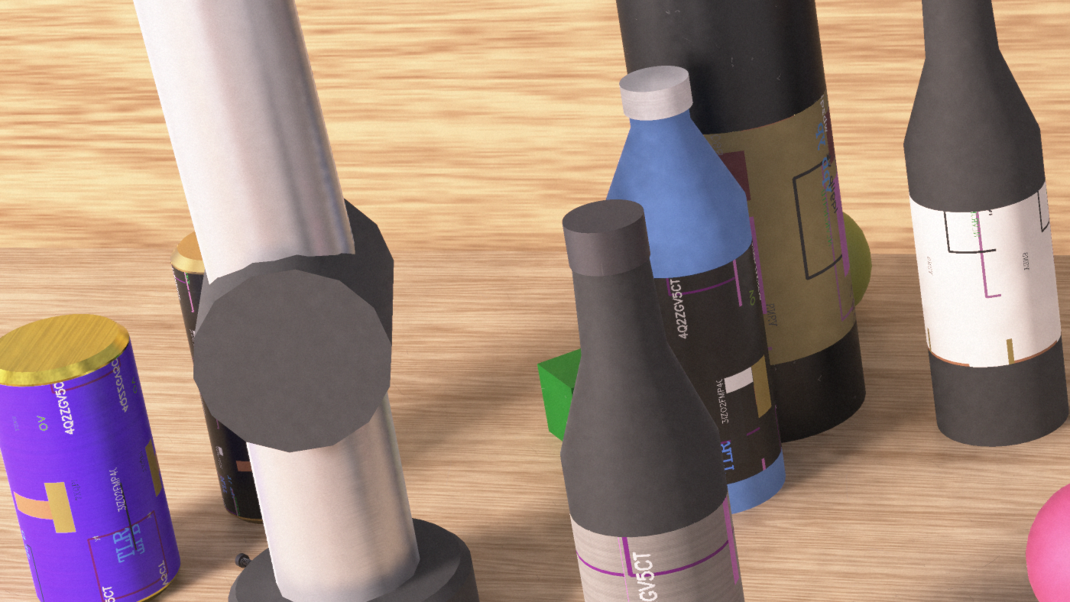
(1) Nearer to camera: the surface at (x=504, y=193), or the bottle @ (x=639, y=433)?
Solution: bottle @ (x=639, y=433)
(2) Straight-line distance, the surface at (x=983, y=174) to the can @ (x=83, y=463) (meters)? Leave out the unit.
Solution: 0.41
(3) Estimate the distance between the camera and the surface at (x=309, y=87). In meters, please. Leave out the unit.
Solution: 1.32
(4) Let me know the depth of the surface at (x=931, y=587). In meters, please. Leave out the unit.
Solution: 1.40
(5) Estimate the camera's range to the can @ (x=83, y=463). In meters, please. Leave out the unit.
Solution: 1.45
